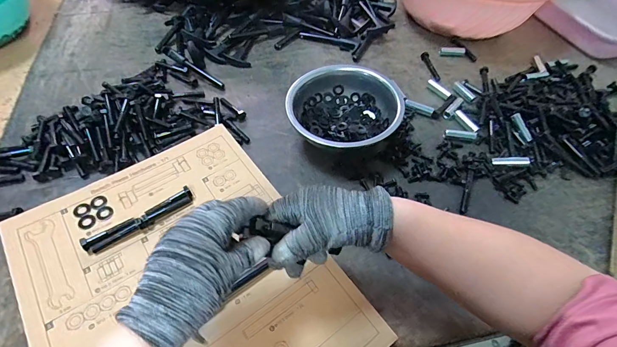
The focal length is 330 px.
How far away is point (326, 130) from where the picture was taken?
0.535 meters

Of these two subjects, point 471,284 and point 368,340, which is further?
point 368,340

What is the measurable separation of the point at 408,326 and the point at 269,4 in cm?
71.5

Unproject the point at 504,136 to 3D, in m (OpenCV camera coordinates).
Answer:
(0.329, -0.062, 0.553)

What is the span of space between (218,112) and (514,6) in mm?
567

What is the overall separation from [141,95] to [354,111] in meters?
0.349

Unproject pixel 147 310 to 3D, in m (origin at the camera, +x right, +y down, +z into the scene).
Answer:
(-0.103, 0.088, 0.211)

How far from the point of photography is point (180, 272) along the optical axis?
222mm

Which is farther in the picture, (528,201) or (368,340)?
(528,201)

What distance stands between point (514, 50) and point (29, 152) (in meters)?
0.935

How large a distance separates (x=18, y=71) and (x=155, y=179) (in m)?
0.408

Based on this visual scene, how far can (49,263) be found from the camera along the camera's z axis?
0.378 meters

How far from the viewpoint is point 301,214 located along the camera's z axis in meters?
0.295

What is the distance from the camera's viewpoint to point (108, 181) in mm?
446

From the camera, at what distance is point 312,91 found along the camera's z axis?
1.897 ft

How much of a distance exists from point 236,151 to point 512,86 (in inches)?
21.08

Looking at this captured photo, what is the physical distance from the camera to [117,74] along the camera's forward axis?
24.37 inches

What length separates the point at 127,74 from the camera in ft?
2.032

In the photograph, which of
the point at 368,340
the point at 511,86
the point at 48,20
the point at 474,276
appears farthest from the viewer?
the point at 48,20

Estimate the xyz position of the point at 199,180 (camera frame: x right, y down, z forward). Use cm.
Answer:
(-15.1, 1.0, 45.6)

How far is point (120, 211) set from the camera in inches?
16.62

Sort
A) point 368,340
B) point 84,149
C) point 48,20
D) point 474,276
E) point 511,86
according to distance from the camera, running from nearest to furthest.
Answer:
point 474,276
point 368,340
point 84,149
point 511,86
point 48,20

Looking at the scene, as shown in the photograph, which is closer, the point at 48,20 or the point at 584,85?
the point at 584,85
